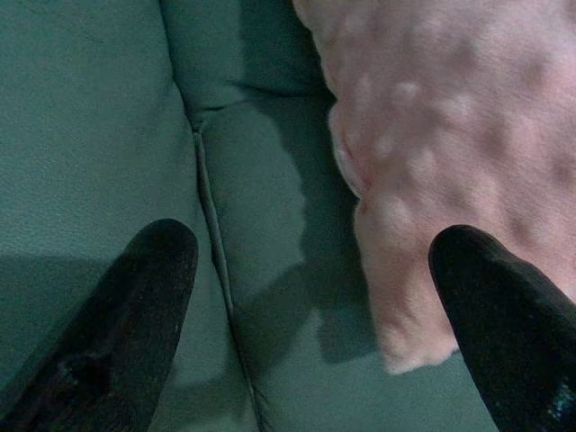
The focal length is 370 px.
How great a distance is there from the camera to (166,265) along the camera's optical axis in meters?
0.082

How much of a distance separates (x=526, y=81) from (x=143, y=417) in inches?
4.96

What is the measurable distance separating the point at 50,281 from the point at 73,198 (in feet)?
0.121

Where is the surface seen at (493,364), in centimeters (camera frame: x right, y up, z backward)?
(4.2, -3.1, -7.5)

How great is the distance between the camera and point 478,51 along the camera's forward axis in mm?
109

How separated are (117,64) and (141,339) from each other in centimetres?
19.1

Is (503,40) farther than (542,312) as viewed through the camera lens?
Yes

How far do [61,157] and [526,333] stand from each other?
172 mm

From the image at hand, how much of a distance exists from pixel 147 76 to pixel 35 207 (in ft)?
0.416

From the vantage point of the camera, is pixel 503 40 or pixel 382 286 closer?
pixel 503 40

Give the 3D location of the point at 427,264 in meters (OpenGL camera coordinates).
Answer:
(0.047, -0.017, -0.127)

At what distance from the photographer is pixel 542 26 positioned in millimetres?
101

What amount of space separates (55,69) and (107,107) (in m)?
0.028

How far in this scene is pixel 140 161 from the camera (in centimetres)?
20.1

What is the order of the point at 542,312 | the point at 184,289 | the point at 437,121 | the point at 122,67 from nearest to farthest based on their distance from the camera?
1. the point at 542,312
2. the point at 184,289
3. the point at 437,121
4. the point at 122,67

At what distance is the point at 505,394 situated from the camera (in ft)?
0.235

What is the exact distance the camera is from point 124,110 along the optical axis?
7.93 inches

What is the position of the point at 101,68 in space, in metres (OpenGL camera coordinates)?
(-0.102, 0.079, -0.193)

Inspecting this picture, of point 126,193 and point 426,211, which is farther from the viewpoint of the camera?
point 126,193

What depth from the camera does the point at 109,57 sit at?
20.3 centimetres

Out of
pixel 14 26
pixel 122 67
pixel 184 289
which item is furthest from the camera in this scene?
pixel 122 67

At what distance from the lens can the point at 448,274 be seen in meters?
0.096

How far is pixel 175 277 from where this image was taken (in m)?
0.087
